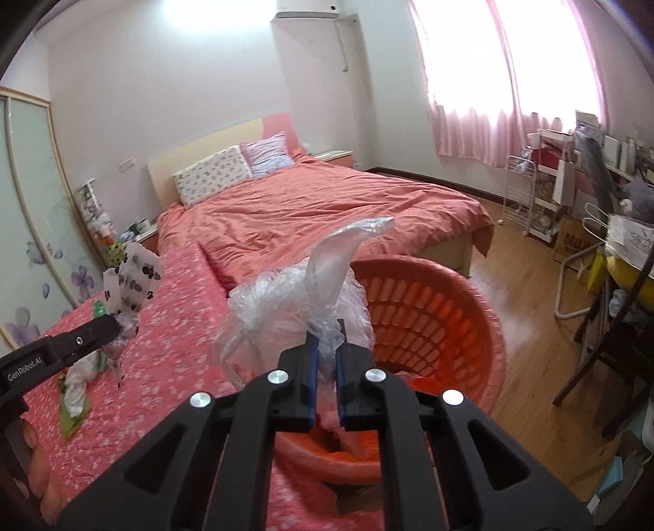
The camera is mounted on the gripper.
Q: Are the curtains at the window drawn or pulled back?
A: The pink curtains are drawn across the window.
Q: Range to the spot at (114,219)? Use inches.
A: 70.3 inches
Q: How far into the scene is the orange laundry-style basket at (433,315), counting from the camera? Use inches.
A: 12.9 inches
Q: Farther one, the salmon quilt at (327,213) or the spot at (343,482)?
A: The salmon quilt at (327,213)
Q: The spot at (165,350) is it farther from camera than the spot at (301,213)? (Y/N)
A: N
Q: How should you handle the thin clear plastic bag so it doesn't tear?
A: Grip it gently and lift slowly.
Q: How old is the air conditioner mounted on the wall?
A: I can't tell its age from the photo.
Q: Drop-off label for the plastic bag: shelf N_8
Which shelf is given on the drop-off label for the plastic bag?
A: Shelf N_8
